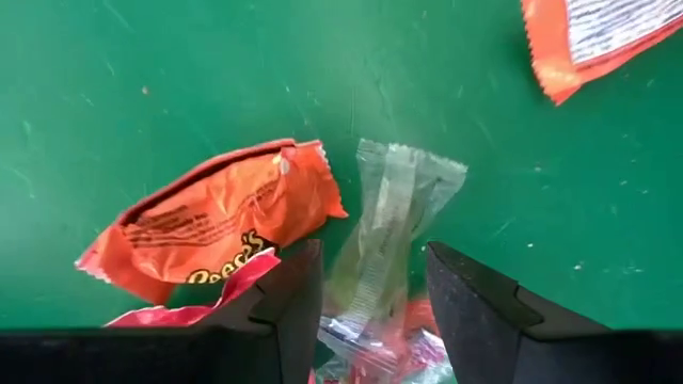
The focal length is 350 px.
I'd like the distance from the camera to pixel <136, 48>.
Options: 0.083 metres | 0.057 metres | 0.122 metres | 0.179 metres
0.122 metres
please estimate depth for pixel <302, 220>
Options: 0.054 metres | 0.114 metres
0.114 metres
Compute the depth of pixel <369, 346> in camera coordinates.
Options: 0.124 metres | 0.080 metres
0.124 metres
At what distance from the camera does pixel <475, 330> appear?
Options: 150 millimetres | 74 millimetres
74 millimetres
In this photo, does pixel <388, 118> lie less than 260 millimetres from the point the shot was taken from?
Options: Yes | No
Yes
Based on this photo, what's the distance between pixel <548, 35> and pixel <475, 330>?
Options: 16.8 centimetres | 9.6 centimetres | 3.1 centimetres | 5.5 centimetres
9.6 centimetres
